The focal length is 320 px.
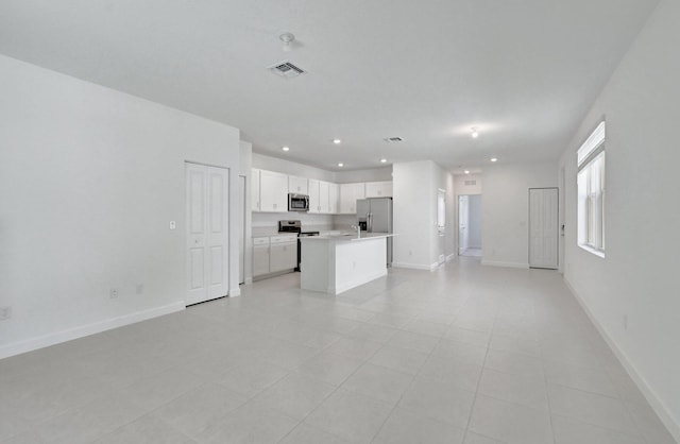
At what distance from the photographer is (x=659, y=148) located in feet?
7.06

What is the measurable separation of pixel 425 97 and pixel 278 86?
68.9 inches

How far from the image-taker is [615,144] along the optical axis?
3051 millimetres

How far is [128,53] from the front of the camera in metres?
2.89

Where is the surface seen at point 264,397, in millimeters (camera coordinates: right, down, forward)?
(-546, 1263, 2270)

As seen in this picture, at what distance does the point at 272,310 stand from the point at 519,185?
23.4 ft

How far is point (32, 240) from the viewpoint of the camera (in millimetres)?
3090

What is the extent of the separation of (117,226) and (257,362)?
239 cm

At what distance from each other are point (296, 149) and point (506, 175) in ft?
18.3

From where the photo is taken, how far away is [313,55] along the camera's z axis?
288 centimetres

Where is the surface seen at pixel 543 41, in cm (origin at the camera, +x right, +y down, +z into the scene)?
(169, -149, 262)

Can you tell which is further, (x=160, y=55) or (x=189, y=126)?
(x=189, y=126)

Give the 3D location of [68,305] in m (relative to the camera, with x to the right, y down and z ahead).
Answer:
(-2.85, 0.88, 3.31)

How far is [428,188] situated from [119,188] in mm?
6230

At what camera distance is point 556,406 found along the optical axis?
2.17 metres

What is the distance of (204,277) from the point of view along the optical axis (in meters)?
4.76

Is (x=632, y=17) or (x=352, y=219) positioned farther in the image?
(x=352, y=219)

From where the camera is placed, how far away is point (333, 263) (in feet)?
17.6

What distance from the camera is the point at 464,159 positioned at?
25.4 ft

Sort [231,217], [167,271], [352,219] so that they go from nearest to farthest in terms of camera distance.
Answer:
[167,271]
[231,217]
[352,219]

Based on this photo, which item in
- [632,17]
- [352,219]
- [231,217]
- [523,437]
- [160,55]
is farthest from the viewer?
[352,219]

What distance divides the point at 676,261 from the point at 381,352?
7.31ft

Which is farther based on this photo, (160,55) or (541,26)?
(160,55)
